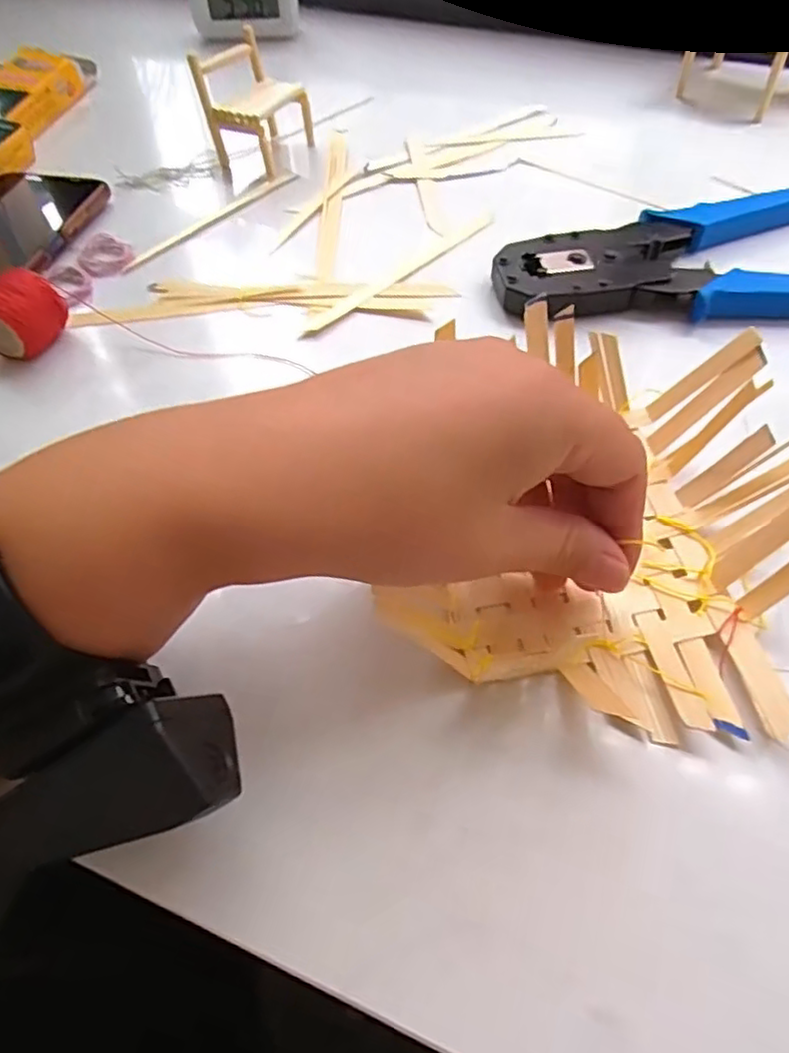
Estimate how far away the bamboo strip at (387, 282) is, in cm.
35.5
